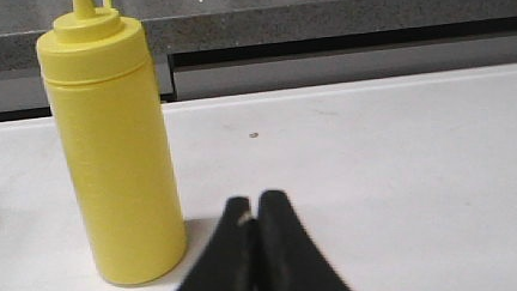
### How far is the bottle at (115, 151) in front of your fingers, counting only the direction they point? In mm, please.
202mm

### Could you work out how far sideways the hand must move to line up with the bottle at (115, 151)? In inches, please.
left 3.3in

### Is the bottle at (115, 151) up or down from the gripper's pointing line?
down

